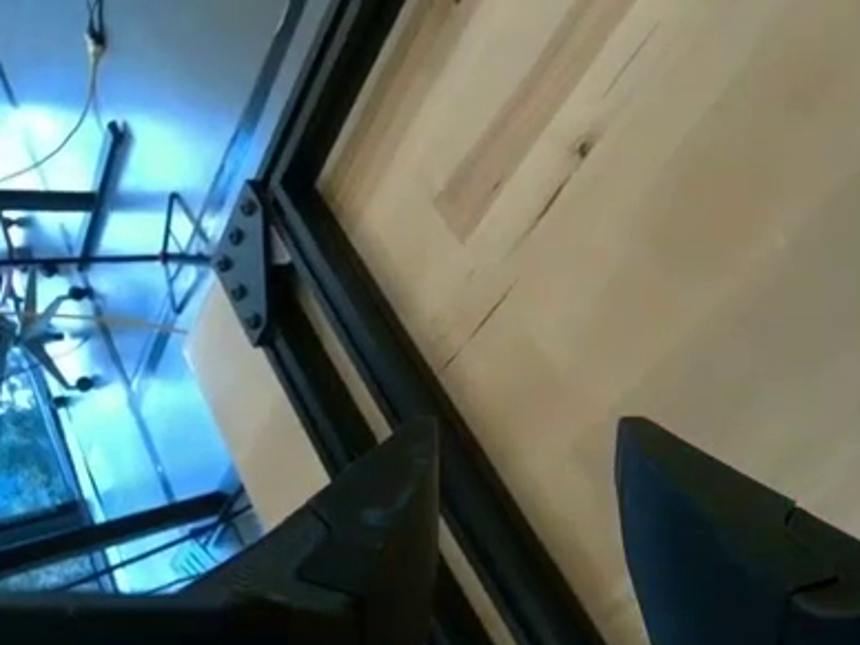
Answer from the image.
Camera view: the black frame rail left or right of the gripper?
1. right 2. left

2

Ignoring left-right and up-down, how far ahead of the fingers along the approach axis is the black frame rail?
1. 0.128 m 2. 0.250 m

2

